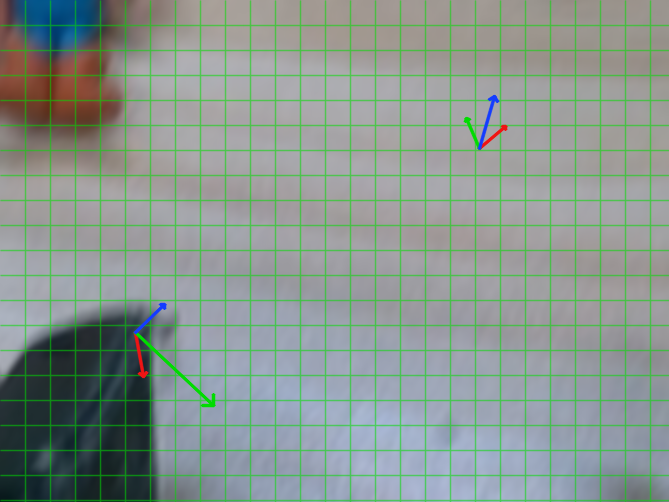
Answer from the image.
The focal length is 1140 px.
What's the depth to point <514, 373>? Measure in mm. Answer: 118
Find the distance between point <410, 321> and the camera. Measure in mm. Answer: 122
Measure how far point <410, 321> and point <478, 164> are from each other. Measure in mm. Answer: 23
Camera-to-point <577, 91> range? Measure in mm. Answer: 141
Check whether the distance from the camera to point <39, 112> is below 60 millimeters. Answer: Nope
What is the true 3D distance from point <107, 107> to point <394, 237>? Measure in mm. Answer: 36
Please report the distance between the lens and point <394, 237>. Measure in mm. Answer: 128
